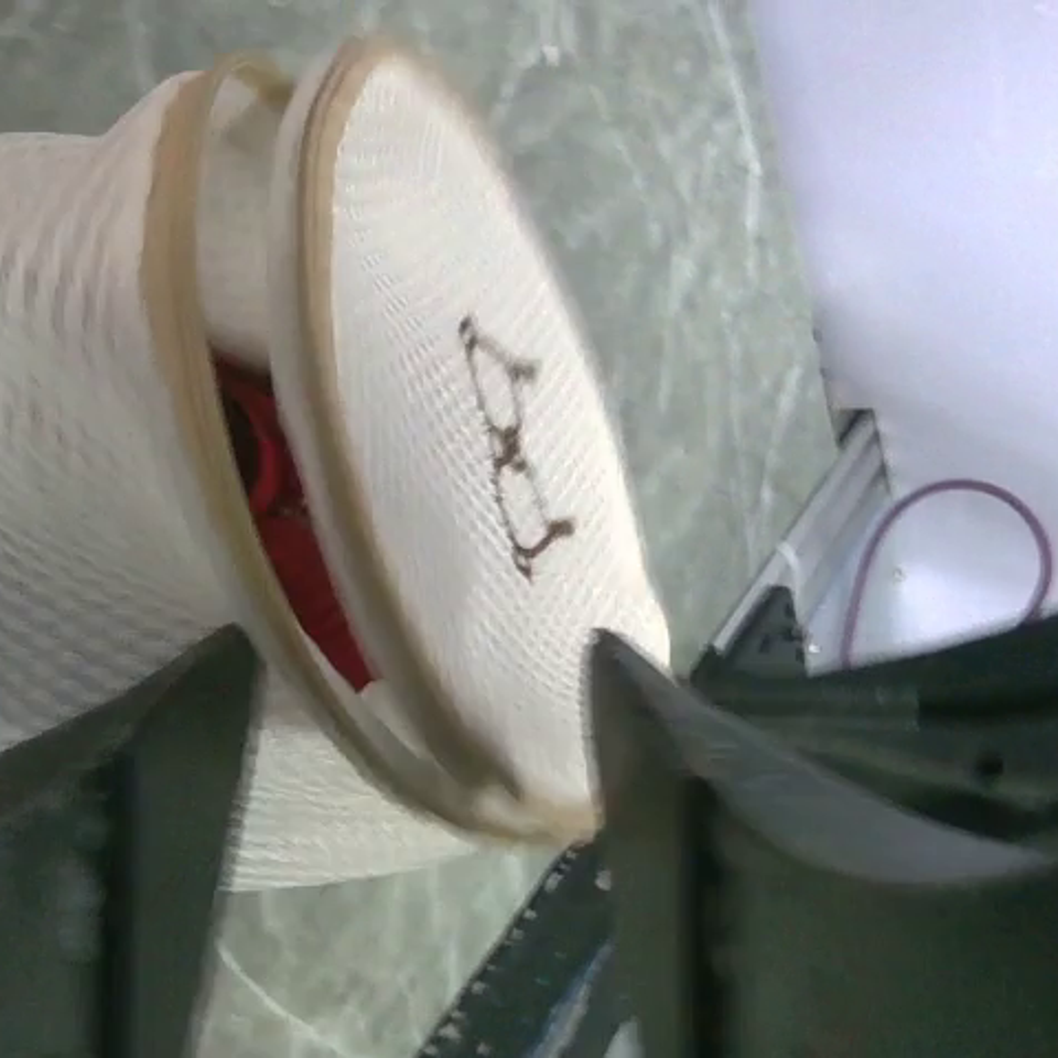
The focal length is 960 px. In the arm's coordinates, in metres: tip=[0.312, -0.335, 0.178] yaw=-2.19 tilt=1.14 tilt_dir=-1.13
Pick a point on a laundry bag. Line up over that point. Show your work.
Laundry bag: at (80, 384)
Where the gripper would land: (11, 605)
Error right in the image ~ -0.047 m (measured parallel to the ground, though from here the point appears right of the landing spot)
Error up in the image ~ 0.037 m
Image right, in the arm's axes = (cos(yaw), sin(yaw)) = (cos(-2.19), sin(-2.19)) = (-0.580, -0.814)
Image up, in the arm's axes = (-sin(yaw), cos(yaw)) = (0.814, -0.580)
Move = error right * image right + error up * image up = -0.047 * (-0.580, -0.814) + 0.037 * (0.814, -0.580) = (0.057, 0.017) m
Target = tip + move = (0.312, -0.335) + (0.057, 0.017) = (0.369, -0.318) m
Length of the move = sqrt(0.057**2 + 0.017**2) = 0.059 m
Already lined up (within 0.02 m)? 0.059 >= 0.02, so no
